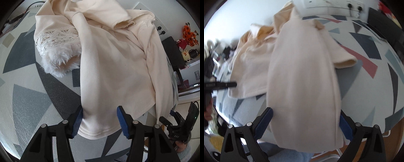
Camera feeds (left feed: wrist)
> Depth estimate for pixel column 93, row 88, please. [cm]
9.8 centimeters.
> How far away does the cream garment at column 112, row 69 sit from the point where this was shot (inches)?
5.0 inches.
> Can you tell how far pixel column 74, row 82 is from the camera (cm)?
13.3 centimeters.
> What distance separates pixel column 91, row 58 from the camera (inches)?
3.8 inches.
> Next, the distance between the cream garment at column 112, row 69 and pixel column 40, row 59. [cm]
14.7 centimeters.
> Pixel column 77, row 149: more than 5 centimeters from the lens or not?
Yep.
